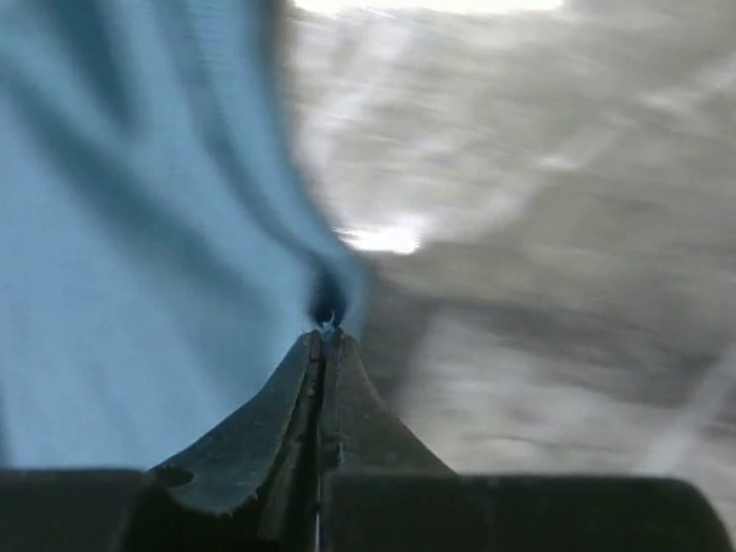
* **the surface at (620,6) distance to camera:** 13.3 centimeters
* **farther target (the surface at (500,157), the surface at (0,279)):** The surface at (0,279)
* **camera-to-surface at (174,450) distance:** 22.6 centimeters
* **the surface at (475,345) camera distance:** 16.9 centimeters
* **the surface at (13,237) camera range:** 22.7 centimeters
* **Distance (the surface at (174,450), the surface at (500,157)):** 14.6 centimeters
